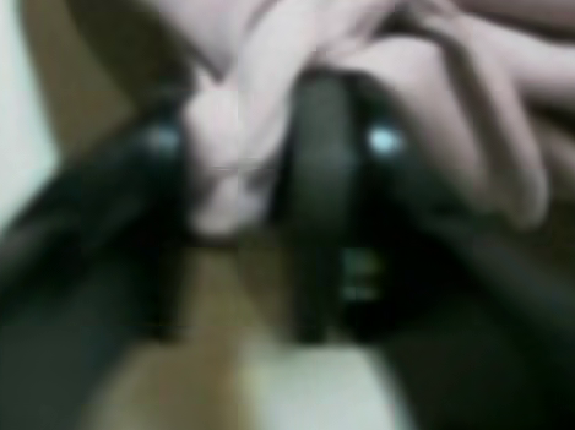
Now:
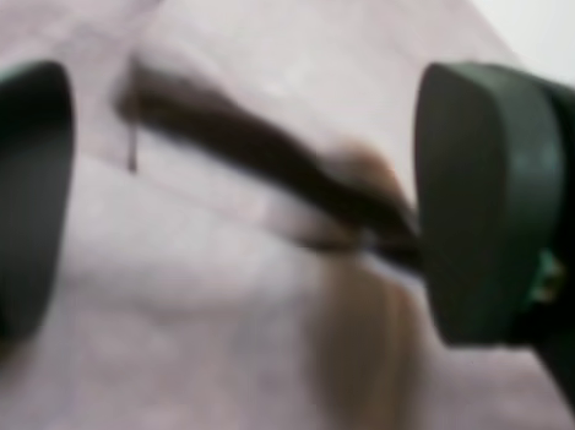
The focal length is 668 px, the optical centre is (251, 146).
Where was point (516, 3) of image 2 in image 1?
out of view
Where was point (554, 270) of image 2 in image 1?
on the gripper
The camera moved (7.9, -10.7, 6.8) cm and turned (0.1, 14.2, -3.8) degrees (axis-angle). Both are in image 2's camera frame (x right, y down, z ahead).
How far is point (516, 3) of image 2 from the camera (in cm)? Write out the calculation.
Match in image 1: out of view, so can't triangulate
Depth ~ 18.9 cm
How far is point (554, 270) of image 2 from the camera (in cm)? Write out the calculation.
Match in image 1: it moves with the camera, so can't triangulate
Depth ~ 8.0 cm
